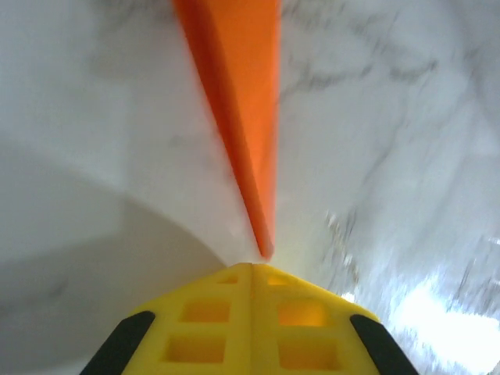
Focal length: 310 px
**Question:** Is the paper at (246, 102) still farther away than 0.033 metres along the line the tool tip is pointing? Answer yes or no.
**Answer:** no

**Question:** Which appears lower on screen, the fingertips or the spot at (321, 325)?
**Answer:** the spot at (321, 325)

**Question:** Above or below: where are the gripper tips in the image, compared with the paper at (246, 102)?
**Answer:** below

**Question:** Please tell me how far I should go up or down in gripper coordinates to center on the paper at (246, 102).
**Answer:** 0.051 metres up

